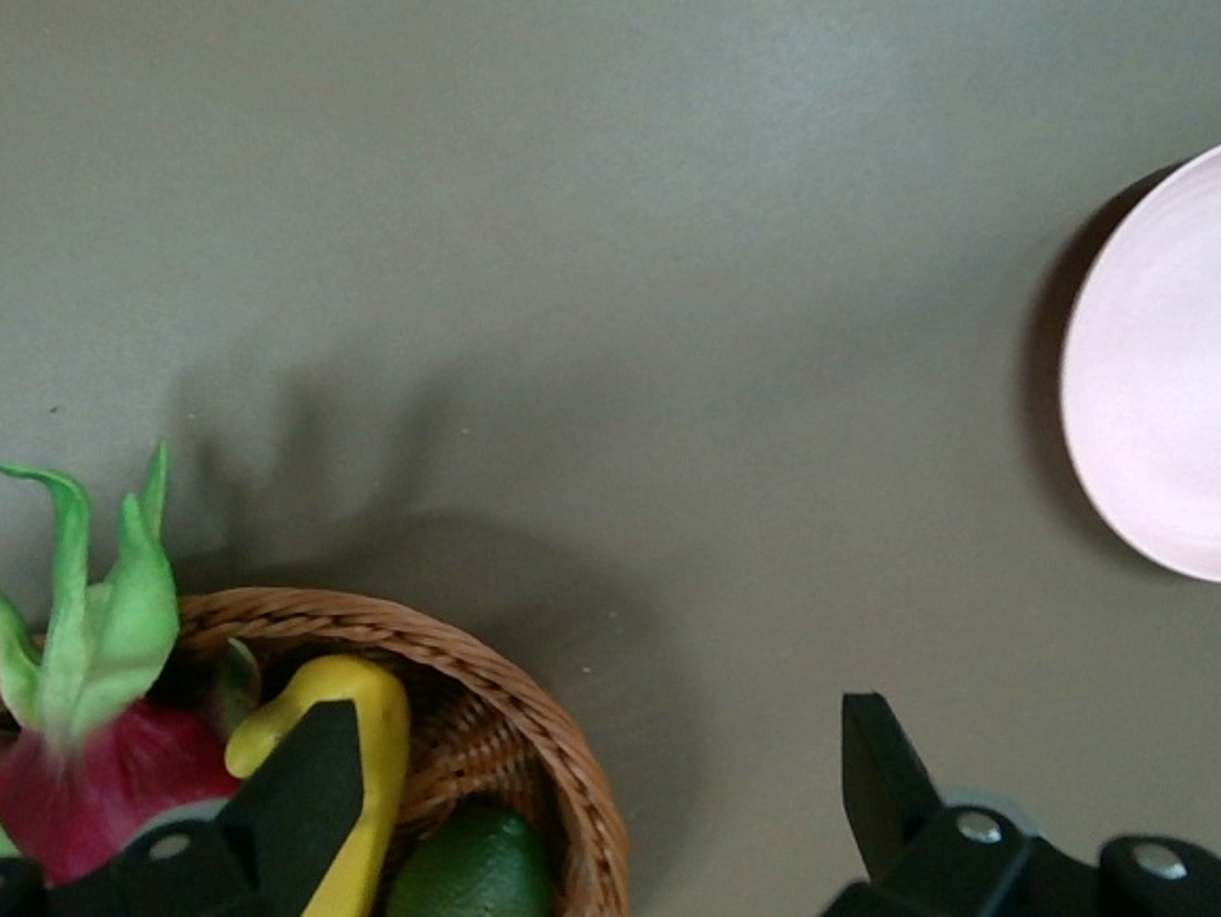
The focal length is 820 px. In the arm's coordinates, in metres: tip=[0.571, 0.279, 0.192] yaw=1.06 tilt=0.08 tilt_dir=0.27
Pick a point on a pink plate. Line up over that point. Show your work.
Pink plate: at (1196, 330)
Spot straight below the gripper: (601, 475)
Offset right in the picture ≈ 0.265 m
Offset up in the picture ≈ 0.058 m
Picture right, in the arm's axes = (cos(yaw), sin(yaw)) = (cos(1.06), sin(1.06)) = (0.489, 0.872)
Picture up, in the arm's axes = (-sin(yaw), cos(yaw)) = (-0.872, 0.489)
Move = offset right × picture right + offset up × picture up = 0.265 × (0.489, 0.872) + 0.058 × (-0.872, 0.489) = (0.079, 0.259) m
Target = tip + move = (0.571, 0.279) + (0.079, 0.259) = (0.650, 0.538) m
Distance to move = √(0.079² + 0.259²) = 0.271 m
Lined up already (within 0.02 m)? 0.271 ≥ 0.02, so no
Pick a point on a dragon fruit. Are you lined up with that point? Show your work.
Dragon fruit: at (98, 759)
Spot straight below the gripper: (601, 475)
Offset right in the picture ≈ -0.162 m
Offset up in the picture ≈ -0.063 m
Picture right, in the arm's axes = (cos(yaw), sin(yaw)) = (cos(1.06), sin(1.06)) = (0.489, 0.872)
Picture up, in the arm's axes = (-sin(yaw), cos(yaw)) = (-0.872, 0.489)
Move = offset right × picture right + offset up × picture up = -0.162 × (0.489, 0.872) + (-0.063) × (-0.872, 0.489) = (-0.024, -0.172) m
Target = tip + move = (0.571, 0.279) + (-0.024, -0.172) = (0.547, 0.107) m
Distance to move = √((-0.024)² + (-0.172)²) = 0.174 m
Lined up (within 0.02 m)? 0.174 ≥ 0.02, so no
